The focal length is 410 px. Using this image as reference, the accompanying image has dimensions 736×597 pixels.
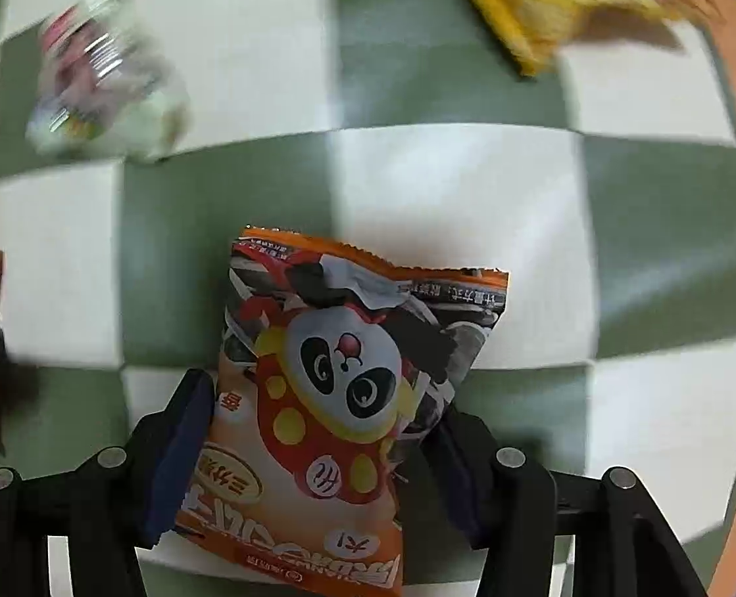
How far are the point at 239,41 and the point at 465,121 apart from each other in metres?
0.077

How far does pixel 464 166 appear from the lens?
0.369ft

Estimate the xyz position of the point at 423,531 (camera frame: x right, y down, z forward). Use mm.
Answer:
(21, 78, 119)

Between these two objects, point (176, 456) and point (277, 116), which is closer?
point (176, 456)

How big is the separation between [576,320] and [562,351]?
0.034ft

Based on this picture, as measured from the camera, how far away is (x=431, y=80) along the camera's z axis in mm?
111

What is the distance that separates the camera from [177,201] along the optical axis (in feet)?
0.373

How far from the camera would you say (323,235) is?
0.373ft

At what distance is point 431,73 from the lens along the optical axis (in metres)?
0.110

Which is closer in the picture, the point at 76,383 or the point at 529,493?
the point at 529,493

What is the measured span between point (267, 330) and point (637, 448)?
0.448 feet

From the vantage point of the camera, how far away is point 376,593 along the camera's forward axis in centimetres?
9.2

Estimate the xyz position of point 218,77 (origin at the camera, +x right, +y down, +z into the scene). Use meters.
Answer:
(-0.046, -0.071, 0.109)

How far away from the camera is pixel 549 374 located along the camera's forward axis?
117 mm

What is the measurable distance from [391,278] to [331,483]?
5.2 cm

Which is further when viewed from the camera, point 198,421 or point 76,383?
point 76,383

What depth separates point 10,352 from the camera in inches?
4.83

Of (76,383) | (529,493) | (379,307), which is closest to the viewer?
(529,493)

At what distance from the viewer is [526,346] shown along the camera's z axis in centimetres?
11.4

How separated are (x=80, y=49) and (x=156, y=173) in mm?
69

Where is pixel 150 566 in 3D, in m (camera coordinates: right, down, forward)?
(-0.085, 0.115, 0.124)

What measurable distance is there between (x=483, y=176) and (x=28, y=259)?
0.551ft

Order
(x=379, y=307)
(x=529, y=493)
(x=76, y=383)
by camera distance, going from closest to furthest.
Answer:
(x=529, y=493), (x=379, y=307), (x=76, y=383)
